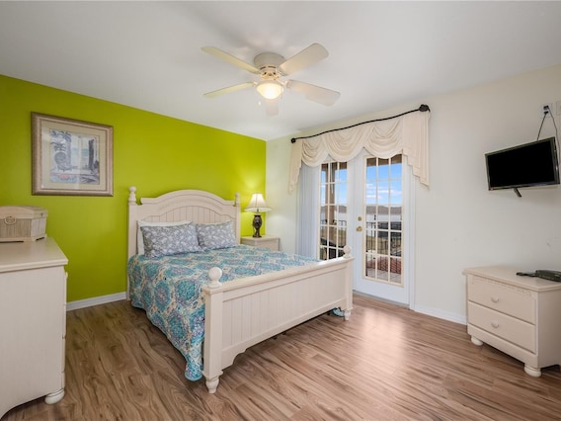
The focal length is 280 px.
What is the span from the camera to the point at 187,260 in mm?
2953

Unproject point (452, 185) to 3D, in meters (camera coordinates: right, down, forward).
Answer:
(1.86, -0.27, 2.87)

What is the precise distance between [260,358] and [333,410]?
2.47ft

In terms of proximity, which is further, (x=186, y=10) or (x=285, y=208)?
(x=285, y=208)

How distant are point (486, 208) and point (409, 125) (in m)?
1.21

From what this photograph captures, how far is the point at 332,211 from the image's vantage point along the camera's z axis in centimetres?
413

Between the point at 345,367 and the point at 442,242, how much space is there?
5.82 ft

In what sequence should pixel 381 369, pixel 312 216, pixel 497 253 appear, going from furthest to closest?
1. pixel 312 216
2. pixel 497 253
3. pixel 381 369

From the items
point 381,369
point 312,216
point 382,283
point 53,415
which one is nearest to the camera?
point 53,415

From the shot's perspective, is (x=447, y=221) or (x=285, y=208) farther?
(x=285, y=208)

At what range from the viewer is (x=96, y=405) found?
67.7 inches

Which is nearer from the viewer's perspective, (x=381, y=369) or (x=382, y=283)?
(x=381, y=369)

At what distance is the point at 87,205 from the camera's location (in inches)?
130

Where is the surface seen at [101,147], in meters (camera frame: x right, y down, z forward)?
(-2.09, -0.74, 3.35)

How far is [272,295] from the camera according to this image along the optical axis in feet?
7.41

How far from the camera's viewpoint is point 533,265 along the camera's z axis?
2.35 m

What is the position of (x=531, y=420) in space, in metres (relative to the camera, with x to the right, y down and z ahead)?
(1.46, 1.21, 1.52)

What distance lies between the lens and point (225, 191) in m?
4.53

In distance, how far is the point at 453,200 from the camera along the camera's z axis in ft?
9.39

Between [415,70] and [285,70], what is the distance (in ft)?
4.18

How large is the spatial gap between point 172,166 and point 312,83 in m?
2.28

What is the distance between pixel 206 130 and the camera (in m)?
4.28

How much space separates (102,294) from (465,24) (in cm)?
435
